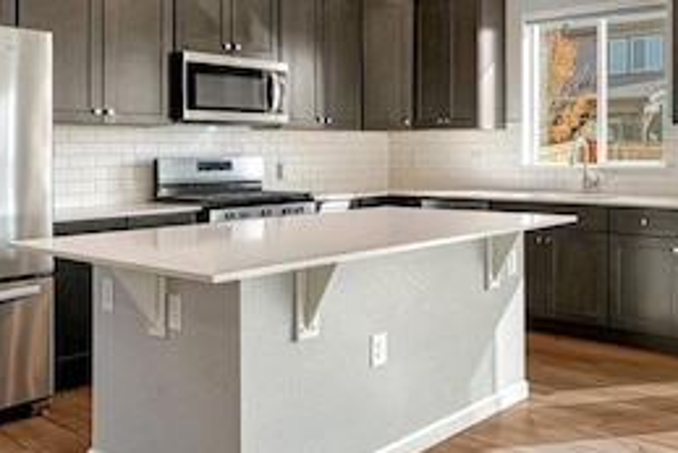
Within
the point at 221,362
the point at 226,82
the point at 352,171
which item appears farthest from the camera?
the point at 352,171

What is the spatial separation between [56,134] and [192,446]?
2.60 metres

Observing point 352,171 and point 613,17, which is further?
point 352,171

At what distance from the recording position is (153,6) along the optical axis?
4716mm

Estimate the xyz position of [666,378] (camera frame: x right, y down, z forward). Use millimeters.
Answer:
(1700, 806, 3707)

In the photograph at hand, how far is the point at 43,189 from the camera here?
3803mm

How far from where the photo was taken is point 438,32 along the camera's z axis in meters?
5.57

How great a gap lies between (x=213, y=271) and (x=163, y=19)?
313 cm

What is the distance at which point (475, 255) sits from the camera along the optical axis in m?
3.28

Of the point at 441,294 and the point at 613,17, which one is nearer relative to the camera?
the point at 441,294

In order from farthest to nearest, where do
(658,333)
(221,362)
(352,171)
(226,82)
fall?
(352,171) > (226,82) > (658,333) > (221,362)

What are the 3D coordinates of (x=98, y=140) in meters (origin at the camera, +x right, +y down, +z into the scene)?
(-1.34, -0.54, 4.86)

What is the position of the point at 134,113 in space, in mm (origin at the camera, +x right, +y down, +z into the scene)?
(-1116, -676, 4718)

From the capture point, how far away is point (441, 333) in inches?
125

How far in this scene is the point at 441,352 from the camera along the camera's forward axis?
317cm

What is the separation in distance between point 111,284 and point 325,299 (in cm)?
78

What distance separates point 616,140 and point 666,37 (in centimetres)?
80

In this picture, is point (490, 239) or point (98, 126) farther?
point (98, 126)

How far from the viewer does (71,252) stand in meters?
2.52

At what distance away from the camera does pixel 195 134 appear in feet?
17.4

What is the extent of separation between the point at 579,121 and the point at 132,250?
11.8 feet

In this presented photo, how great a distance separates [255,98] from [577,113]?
2242mm

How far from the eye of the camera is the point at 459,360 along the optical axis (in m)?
3.25
